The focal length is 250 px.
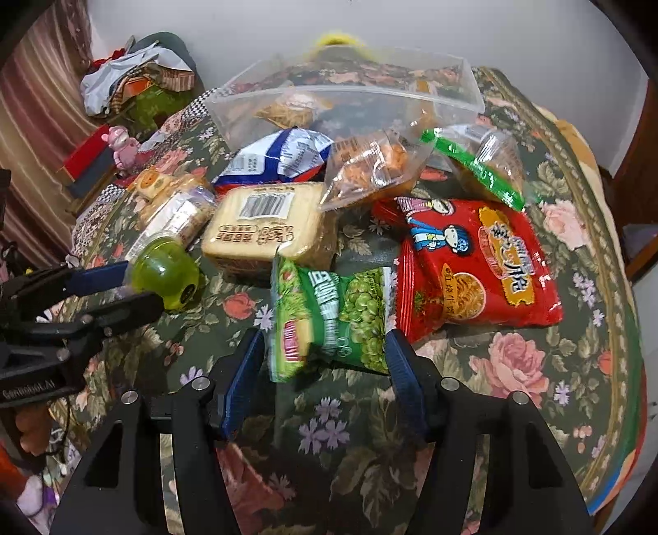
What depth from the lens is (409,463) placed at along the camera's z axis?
0.08 metres

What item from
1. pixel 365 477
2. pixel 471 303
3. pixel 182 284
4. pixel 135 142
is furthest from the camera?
pixel 135 142

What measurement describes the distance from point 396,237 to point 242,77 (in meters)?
0.26

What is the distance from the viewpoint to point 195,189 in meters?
0.20

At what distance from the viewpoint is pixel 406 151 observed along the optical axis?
0.424 feet

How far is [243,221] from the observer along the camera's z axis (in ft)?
0.47

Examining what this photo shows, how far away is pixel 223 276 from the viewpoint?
17.0cm

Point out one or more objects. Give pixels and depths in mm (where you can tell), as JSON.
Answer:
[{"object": "beige cake pack", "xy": [263, 226], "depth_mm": 135}, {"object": "red noodle-snack bag", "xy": [477, 264], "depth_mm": 110}, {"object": "green pea snack bag", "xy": [329, 317], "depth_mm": 105}, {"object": "clear plastic bin", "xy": [346, 99]}, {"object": "blue-white bag", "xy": [276, 159], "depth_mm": 163}, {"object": "cluttered shelf", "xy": [123, 91]}]

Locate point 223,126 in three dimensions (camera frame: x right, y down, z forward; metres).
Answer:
(-0.105, -0.158, 0.225)

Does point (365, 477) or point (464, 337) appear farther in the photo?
point (464, 337)

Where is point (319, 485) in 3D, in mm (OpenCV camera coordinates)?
(-1, 89, 79)

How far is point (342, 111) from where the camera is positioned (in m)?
0.17

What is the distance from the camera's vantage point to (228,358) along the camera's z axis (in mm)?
89

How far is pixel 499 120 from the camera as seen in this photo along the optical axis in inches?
8.73

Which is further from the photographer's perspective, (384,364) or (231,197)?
(231,197)

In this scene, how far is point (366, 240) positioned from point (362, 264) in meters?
0.02

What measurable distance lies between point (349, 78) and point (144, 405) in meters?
0.43

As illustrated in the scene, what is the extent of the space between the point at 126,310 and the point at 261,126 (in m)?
0.20
